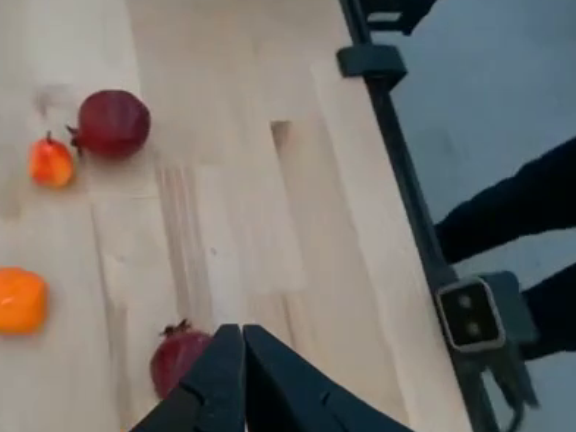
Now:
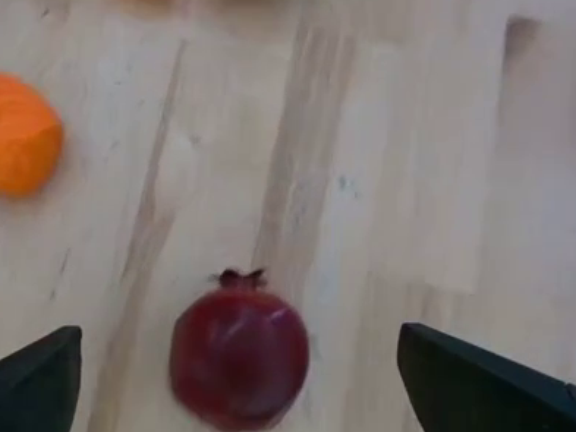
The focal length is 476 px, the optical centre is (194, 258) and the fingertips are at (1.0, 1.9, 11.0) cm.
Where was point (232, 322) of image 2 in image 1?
[178, 355]
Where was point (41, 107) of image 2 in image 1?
[33, 278]
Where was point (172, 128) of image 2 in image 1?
[105, 257]
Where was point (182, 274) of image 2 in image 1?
[143, 339]
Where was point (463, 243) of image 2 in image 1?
[293, 260]
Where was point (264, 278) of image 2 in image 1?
[188, 324]
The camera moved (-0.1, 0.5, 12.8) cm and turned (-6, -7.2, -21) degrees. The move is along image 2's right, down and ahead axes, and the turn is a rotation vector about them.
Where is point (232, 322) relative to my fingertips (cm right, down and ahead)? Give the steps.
Same point in image 1: (178, 355)
Lens distortion: small
With the camera's turn undone = (178, 355) rotated by (6, 7.2, 21) degrees = (212, 304)
Shift in x = 212 − 232 = -20 px
Pixels from centre = 212 − 194 = 18 px
Depth = (focal length × move right − pixels from centre × move ahead) ÷ shift = (476 × (-0.1) − 18 × 12.8) ÷ (-20) = (-47.6 − 230.4) ÷ (-20) = -278 ÷ (-20) = 13.9 cm
Right of the camera = (x − centre x) × depth ÷ focal length = (232 − 194) × 13.9 ÷ 476 = 1.1 cm
Down from the camera = (y − centre y) × depth ÷ focal length = (322 − 258) × 13.9 ÷ 476 = 1.9 cm
From the fingertips = (right, down, depth) − fingertips = (1.1, 1.9, 13.9) − (1.0, 1.9, 11.0) = (0.1, 0.0, 2.9) cm
If I closed now, would that point be between the fingertips? no
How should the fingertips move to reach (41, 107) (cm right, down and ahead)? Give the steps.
Same point in image 1: (33, 278)
Lens distortion: small
With the camera's turn undone = (33, 278) rotated by (6, 7.2, 21) degrees = (107, 182)
Shift in y = 182 − 107 = 75 px
Pixels from centre = 182 − 258 = -76 px
Depth = (focal length × move down − pixels from centre × move ahead) ÷ shift = (476 × 0.5 − (-76) × 12.8) ÷ 75 = (238 − (-972.8)) ÷ 75 = 1210.8 ÷ 75 = 16.1 cm
Right of the camera = (x − centre x) × depth ÷ focal length = (41 − 194) × 16.1 ÷ 476 = -5.2 cm
Down from the camera = (y − centre y) × depth ÷ focal length = (107 − 258) × 16.1 ÷ 476 = -5.1 cm
From the fingertips = (right, down, depth) − fingertips = (-5.2, -5.1, 16.1) − (1.0, 1.9, 11.0) = (-6.2, -7.0, 5.1) cm
If I closed now, would that point be between the fingertips? no
